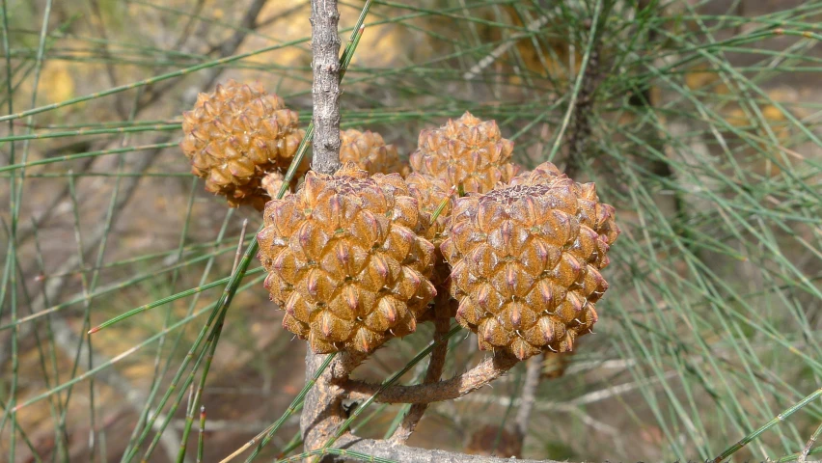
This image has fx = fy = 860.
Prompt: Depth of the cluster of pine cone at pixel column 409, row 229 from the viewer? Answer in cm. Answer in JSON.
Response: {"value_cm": 10.9}

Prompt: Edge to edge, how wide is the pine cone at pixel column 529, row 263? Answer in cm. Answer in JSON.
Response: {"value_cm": 2.3}

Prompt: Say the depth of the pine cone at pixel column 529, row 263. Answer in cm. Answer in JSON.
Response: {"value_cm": 10.7}

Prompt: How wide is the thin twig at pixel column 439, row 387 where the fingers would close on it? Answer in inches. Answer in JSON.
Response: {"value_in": 0.1}

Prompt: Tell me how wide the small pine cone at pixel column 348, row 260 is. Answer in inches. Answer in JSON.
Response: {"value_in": 0.9}

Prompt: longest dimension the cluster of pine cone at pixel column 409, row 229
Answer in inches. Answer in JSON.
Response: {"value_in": 2.2}

